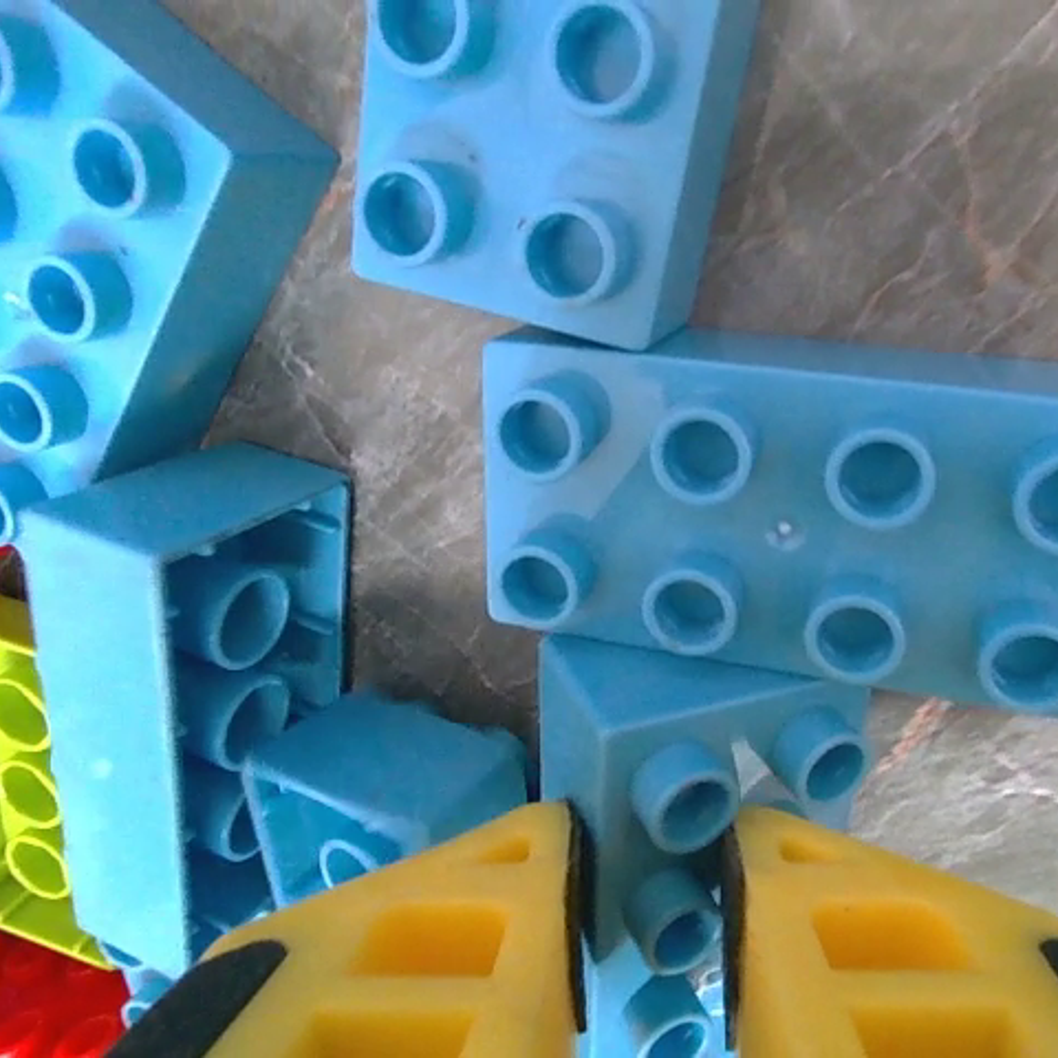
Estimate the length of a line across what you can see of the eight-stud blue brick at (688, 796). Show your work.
Physical size ≈ 3.1 cm
Opposite edges: (657, 973), (712, 662)
Apparent size = √((712 − 657)² + (973 − 662)²) = 316 px
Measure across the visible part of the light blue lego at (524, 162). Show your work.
Physical size ≈ 3.5 cm
Opposite edges: (361, 151), (721, 176)
Apparent size = √((721 − 361)² + (176 − 151)²) = 361 px
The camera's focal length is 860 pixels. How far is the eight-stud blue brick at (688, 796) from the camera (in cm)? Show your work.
Depth = focal length × physical size ÷ apparent size = 860 × 3.1 ÷ 316 = 8.4 cm
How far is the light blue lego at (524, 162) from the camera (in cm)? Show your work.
Depth = focal length × physical size ÷ apparent size = 860 × 3.5 ÷ 361 = 8.3 cm
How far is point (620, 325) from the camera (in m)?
0.08
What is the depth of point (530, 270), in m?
0.08
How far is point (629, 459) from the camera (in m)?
0.09
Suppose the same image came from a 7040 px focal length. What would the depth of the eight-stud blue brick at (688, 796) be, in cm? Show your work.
Depth = focal length × physical size ÷ apparent size = 7040 × 3.1 ÷ 316 = 69.1 cm
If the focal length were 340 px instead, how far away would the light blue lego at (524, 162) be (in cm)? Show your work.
Depth = focal length × physical size ÷ apparent size = 340 × 3.5 ÷ 361 = 3.3 cm
